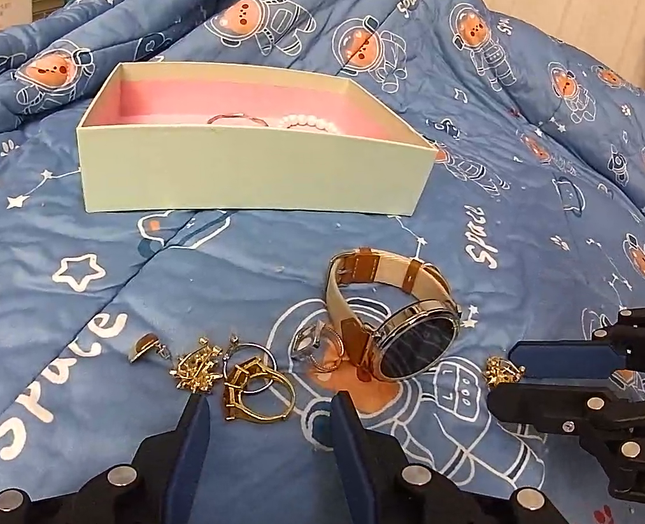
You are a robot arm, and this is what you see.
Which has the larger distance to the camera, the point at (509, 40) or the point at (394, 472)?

point at (509, 40)

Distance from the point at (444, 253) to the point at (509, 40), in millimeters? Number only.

503

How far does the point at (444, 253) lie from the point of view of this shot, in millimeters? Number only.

227

